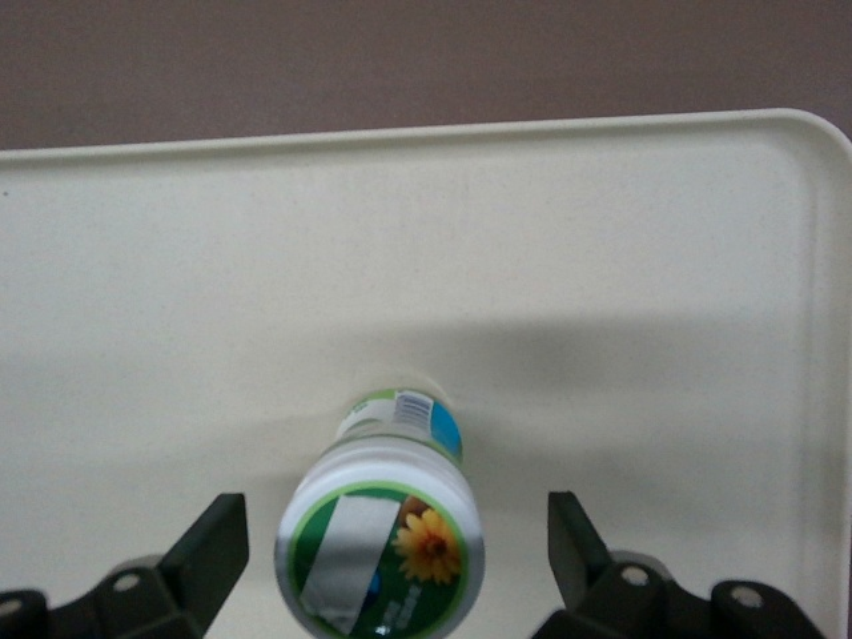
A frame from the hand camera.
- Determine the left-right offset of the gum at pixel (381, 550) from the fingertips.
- Left 3 mm.
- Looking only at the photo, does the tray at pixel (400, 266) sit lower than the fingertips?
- No.
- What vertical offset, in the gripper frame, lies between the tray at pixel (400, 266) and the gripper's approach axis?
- Up 68 mm.
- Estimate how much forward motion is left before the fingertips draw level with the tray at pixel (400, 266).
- 60 mm.
